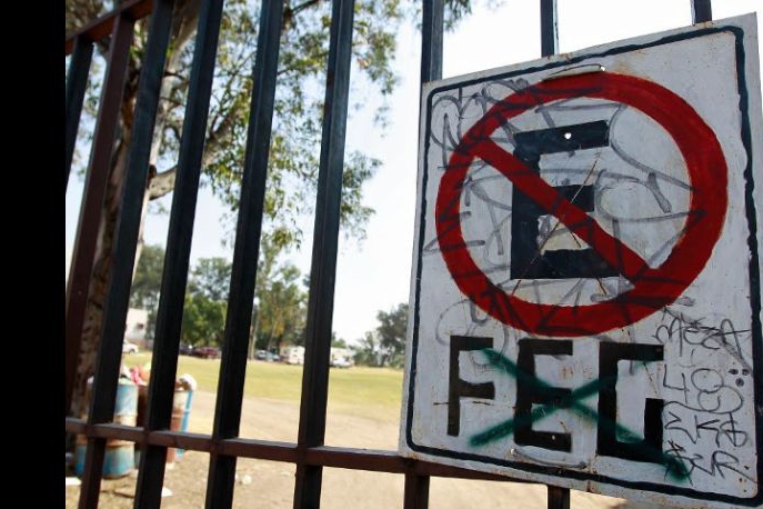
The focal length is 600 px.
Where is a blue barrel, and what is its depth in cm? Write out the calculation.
Position in the image: (114, 447)
Edges: (103, 476), (133, 383)
Span in pixels = √((133 - 103)² + (476 - 383)²) = 98 px
True span ≈ 80.0 cm
Depth = focal length · true span / span in pixels = 600 · 80.0 / 98 = 489.8 cm
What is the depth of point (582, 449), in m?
1.133
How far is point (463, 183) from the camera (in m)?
1.328
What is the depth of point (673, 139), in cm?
115.4
